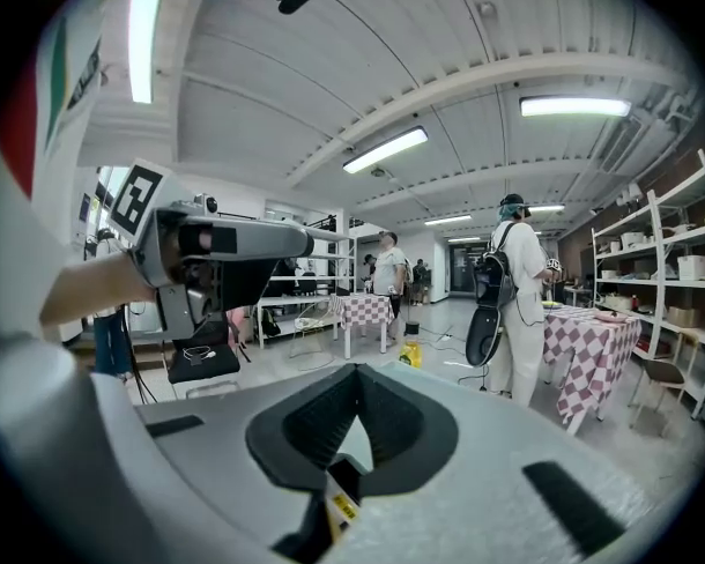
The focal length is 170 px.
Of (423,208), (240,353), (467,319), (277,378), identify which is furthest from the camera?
(423,208)

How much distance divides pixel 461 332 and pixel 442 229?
3801 mm

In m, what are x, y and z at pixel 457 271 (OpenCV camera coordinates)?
(3.532, -0.378, 5.325)

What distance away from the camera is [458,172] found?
101.69 inches

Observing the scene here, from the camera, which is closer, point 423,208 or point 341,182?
point 341,182

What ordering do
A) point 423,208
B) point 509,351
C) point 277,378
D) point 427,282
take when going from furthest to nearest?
point 427,282, point 423,208, point 277,378, point 509,351

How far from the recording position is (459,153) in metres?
2.065

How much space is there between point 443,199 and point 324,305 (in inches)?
145.08

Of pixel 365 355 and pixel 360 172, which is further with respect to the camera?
pixel 360 172

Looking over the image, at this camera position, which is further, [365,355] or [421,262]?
[421,262]

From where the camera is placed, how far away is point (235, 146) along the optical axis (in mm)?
1926

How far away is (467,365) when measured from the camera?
66.28 inches

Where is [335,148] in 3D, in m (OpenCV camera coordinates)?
(-0.237, -1.844, 2.053)

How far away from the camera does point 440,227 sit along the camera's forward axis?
518.3 cm

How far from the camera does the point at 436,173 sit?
107.85 inches

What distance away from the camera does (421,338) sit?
103.64 inches

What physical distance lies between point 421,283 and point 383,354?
3.784 m

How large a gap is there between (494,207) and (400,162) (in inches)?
119.59

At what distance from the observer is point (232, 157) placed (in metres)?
2.170

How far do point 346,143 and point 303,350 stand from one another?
283.2 cm

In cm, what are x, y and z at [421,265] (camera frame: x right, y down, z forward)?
(220.8, -54.2, 533.2)

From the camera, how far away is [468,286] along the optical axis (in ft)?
16.761

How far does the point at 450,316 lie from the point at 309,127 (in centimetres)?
456.2
